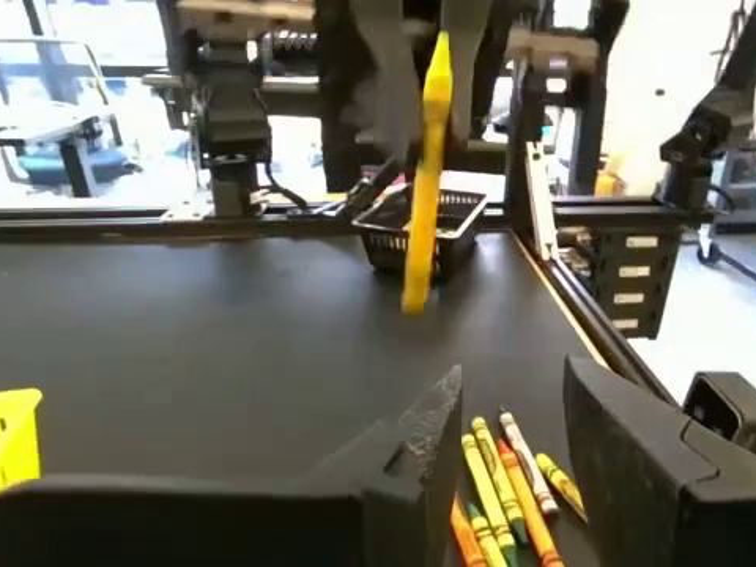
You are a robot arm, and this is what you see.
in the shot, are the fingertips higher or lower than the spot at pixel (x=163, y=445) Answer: In the shot, the fingertips appear higher than the spot at pixel (x=163, y=445).
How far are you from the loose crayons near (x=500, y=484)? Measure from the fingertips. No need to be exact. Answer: Something like 8 in.
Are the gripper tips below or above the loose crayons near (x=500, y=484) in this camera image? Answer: In the camera image, the gripper tips are above the loose crayons near (x=500, y=484).
